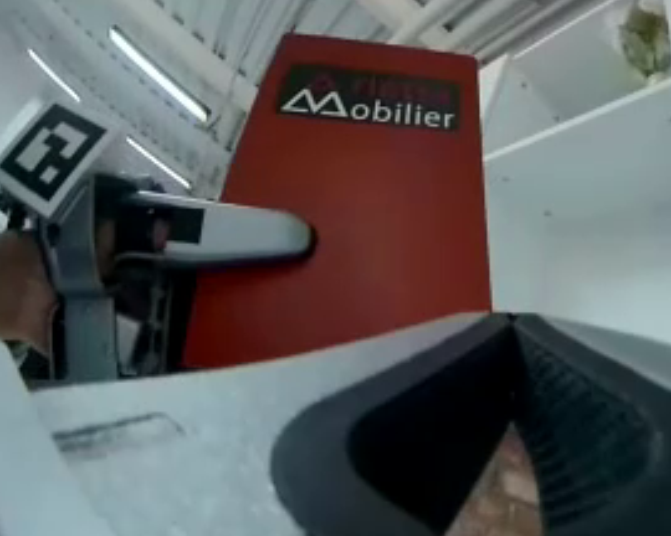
**Let me know the depth of the surface at (468, 70). I need it in cm. Number only.**
24.7

**What's the camera depth reading for the surface at (667, 172)? I need it in cm. Number only.**
38.0

**which is nearer, the surface at (331, 217) or the surface at (562, 189)**
surface at (331, 217)

**I need to know: is the surface at (170, 28) nearer the camera than the surface at (356, 256) is?**
No

